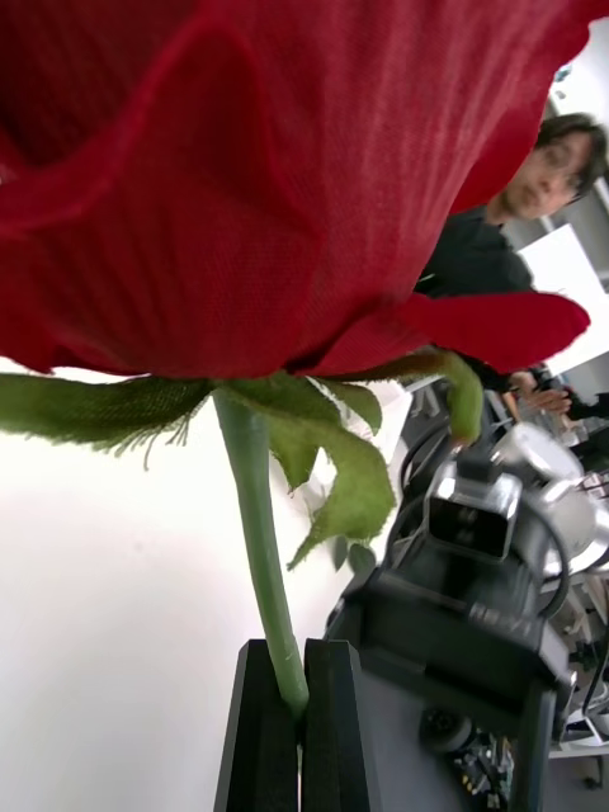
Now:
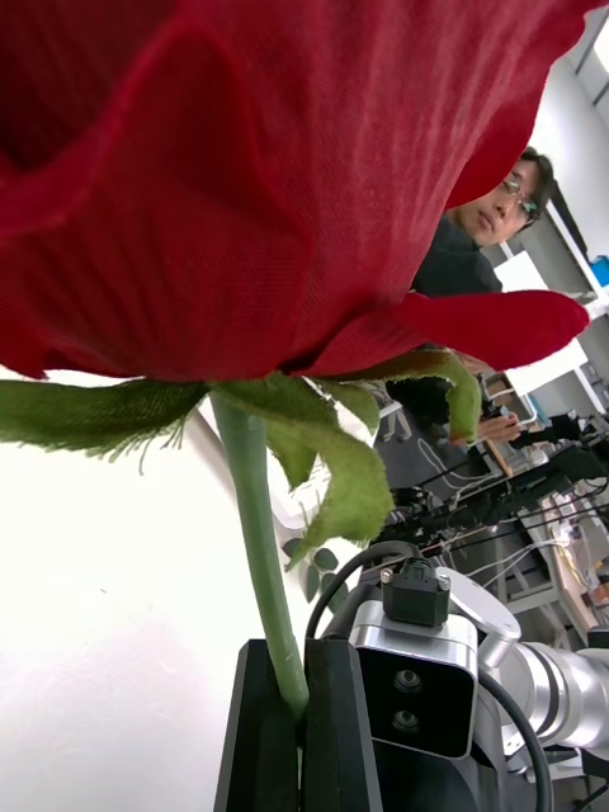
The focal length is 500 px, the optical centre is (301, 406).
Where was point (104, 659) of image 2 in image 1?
[139, 615]
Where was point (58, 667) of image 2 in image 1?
[96, 621]
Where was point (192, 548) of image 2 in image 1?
[224, 513]
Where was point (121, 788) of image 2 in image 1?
[154, 738]
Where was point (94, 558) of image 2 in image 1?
[130, 518]
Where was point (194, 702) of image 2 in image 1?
[224, 661]
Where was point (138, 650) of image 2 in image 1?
[171, 608]
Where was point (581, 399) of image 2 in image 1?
out of view
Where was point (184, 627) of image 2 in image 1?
[215, 589]
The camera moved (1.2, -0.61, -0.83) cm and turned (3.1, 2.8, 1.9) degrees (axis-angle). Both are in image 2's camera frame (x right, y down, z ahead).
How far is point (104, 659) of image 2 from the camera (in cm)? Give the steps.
In image 1: (139, 615)
Lens distortion: small
With the camera's turn undone = (139, 615) rotated by (-3.1, -2.8, -1.9) degrees = (115, 657)
Shift in x = 115 - 104 = 11 px
Pixels from centre = 115 - 301 = -186 px
Depth = (focal length × move right - pixels from centre × move ahead) / shift = (500 × 1.2 - (-186) × (-0.83)) / 11 = (600 - 154.38) / 11 = 445.62 / 11 = 40.5 cm
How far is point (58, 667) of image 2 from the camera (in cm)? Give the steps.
In image 1: (96, 621)
Lens distortion: small
With the camera's turn undone = (96, 621) rotated by (-3.1, -2.8, -1.9) degrees = (69, 666)
Shift in x = 69 - 58 = 11 px
Pixels from centre = 69 - 301 = -232 px
Depth = (focal length × move right - pixels from centre × move ahead) / shift = (500 × 1.2 - (-232) × (-0.83)) / 11 = (600 - 192.56) / 11 = 407.44 / 11 = 37.0 cm
